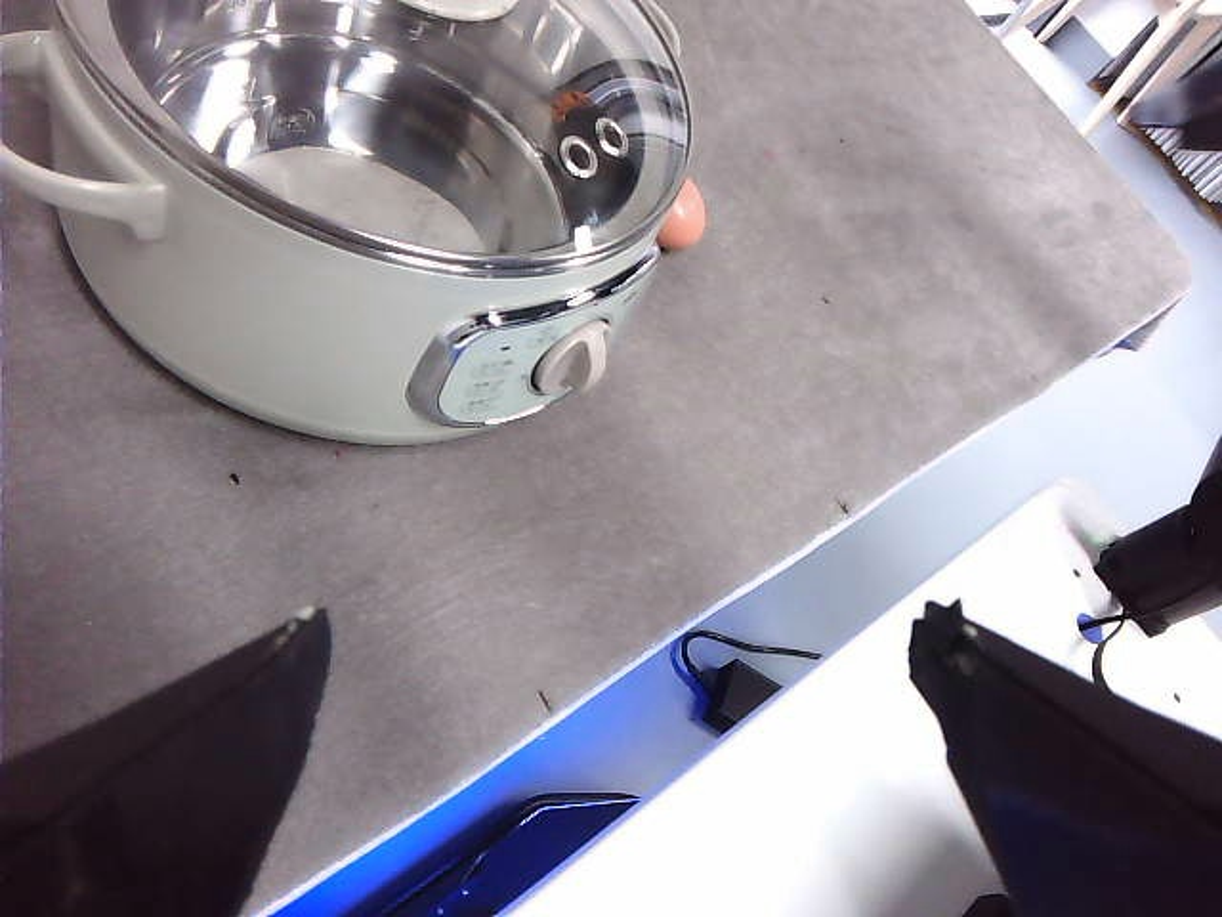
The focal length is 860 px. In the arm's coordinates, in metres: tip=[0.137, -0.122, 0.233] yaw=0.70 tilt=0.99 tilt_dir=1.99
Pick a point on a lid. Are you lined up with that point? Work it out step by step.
Lid: pixel (464, 134)
Spot straight below the gripper: (374, 860)
Error right in the picture ≈ -0.015 m (measured in the arm's xy plane; from this camera angle, the point appears right of the landing spot)
Error up in the picture ≈ 0.339 m
Picture right, in the arm's axes = (cos(yaw), sin(yaw)) = (cos(0.70), sin(0.70)) = (0.765, 0.644)
Picture up, in the arm's axes = (-sin(yaw), cos(yaw)) = (-0.644, 0.765)
Move = error right * picture right + error up * picture up = -0.015 * (0.765, 0.644) + 0.339 * (-0.644, 0.765) = (-0.230, 0.250) m
Goal = tip + move = (0.137, -0.122) + (-0.230, 0.250) = (-0.093, 0.128) m
Distance to move = sqrt((-0.230)^2 + 0.250^2) = 0.340 m
Lined up (within 0.02 m)? 0.340 >= 0.02, so no
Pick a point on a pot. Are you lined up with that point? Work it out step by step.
Pot: pixel (405, 134)
Spot straight below the gripper: (374, 860)
Error right in the picture ≈ -0.043 m (measured in the arm's xy plane; from this camera angle, the point appears right of the landing spot)
Error up in the picture ≈ 0.343 m
Picture right, in the arm's axes = (cos(yaw), sin(yaw)) = (cos(0.70), sin(0.70)) = (0.765, 0.644)
Picture up, in the arm's axes = (-sin(yaw), cos(yaw)) = (-0.644, 0.765)
Move = error right * picture right + error up * picture up = -0.043 * (0.765, 0.644) + 0.343 * (-0.644, 0.765) = (-0.254, 0.235) m
Goal = tip + move = (0.137, -0.122) + (-0.254, 0.235) = (-0.117, 0.113) m
Distance to move = sqrt((-0.254)^2 + 0.235^2) = 0.346 m
Lined up (within 0.02 m)? 0.346 >= 0.02, so no
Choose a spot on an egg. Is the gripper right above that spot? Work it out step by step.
Egg: pixel (684, 234)
Spot straight below the gripper: (374, 860)
Error right in the picture ≈ 0.131 m
Error up in the picture ≈ 0.364 m
Picture right, in the arm's axes = (cos(yaw), sin(yaw)) = (cos(0.70), sin(0.70)) = (0.765, 0.644)
Picture up, in the arm's axes = (-sin(yaw), cos(yaw)) = (-0.644, 0.765)
Move = error right * picture right + error up * picture up = 0.131 * (0.765, 0.644) + 0.364 * (-0.644, 0.765) = (-0.134, 0.363) m
Goal = tip + move = (0.137, -0.122) + (-0.134, 0.363) = (0.003, 0.241) m
Distance to move = sqrt((-0.134)^2 + 0.363^2) = 0.387 m
Lined up (within 0.02 m)? 0.387 >= 0.02, so no
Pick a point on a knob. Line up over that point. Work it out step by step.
Knob: pixel (575, 362)
Spot straight below the gripper: (374, 860)
Error right in the picture ≈ 0.039 m
Error up in the picture ≈ 0.179 m
Picture right, in the arm's axes = (cos(yaw), sin(yaw)) = (cos(0.70), sin(0.70)) = (0.765, 0.644)
Picture up, in the arm's axes = (-sin(yaw), cos(yaw)) = (-0.644, 0.765)
Move = error right * picture right + error up * picture up = 0.039 * (0.765, 0.644) + 0.179 * (-0.644, 0.765) = (-0.085, 0.162) m
Goal = tip + move = (0.137, -0.122) + (-0.085, 0.162) = (0.052, 0.040) m
Distance to move = sqrt((-0.085)^2 + 0.162^2) = 0.183 m
Lined up before the move (within 0.02 m)? 0.183 >= 0.02, so no
